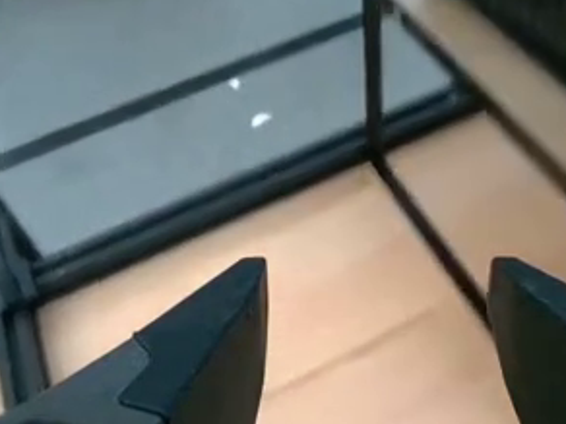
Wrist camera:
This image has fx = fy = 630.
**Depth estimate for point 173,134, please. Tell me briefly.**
From where the picture was taken, point 173,134 is about 171.7cm away.

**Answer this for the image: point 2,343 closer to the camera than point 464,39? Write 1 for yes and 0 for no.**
0

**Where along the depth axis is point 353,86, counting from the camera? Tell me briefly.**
Point 353,86 sits 172.5cm from the camera.

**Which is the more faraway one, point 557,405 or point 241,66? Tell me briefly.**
Depth comparison of point 557,405 and point 241,66: the farther is point 241,66.

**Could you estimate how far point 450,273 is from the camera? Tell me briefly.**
The camera is separated from point 450,273 by 36.8cm.

